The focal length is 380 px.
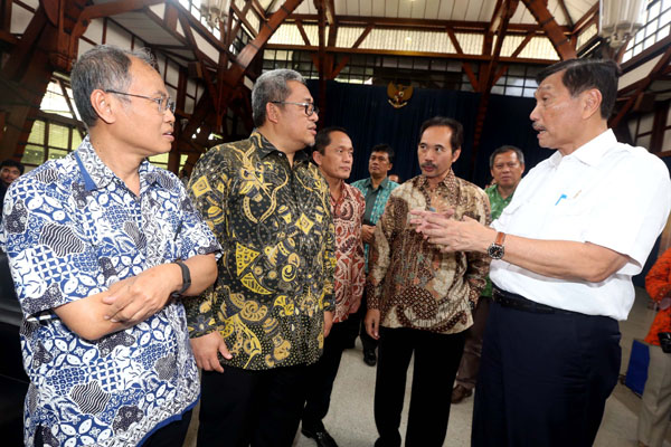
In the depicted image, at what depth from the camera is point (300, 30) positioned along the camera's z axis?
11.8m

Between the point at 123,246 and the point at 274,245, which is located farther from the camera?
the point at 274,245

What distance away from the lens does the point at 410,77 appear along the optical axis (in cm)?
1220

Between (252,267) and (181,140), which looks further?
(181,140)

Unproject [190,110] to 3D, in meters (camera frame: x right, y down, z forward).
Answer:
(-3.88, -3.04, 10.10)

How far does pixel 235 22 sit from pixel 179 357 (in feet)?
38.3

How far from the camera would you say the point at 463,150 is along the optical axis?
12.1 m

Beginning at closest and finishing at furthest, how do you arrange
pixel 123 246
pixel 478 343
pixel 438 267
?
1. pixel 123 246
2. pixel 438 267
3. pixel 478 343

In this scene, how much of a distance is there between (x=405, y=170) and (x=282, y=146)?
11.3 meters

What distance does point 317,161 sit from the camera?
94.6 inches

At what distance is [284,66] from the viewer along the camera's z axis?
492 inches

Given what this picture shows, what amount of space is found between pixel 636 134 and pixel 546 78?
11.0 metres

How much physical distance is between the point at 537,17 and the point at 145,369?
9390 millimetres

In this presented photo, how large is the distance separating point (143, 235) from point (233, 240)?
0.39m

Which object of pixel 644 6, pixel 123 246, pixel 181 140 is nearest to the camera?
pixel 123 246

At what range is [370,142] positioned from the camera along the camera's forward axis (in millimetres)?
12711

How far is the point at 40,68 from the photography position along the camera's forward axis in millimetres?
5023

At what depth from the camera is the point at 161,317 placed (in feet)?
3.14

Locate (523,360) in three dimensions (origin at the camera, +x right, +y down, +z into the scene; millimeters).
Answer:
(623, 453, 1247)

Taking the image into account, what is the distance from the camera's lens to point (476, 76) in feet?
38.7

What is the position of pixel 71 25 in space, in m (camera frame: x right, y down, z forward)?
(-3.52, -2.64, 5.02)

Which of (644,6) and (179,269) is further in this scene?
(644,6)

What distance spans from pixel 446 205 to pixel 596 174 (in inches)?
29.0
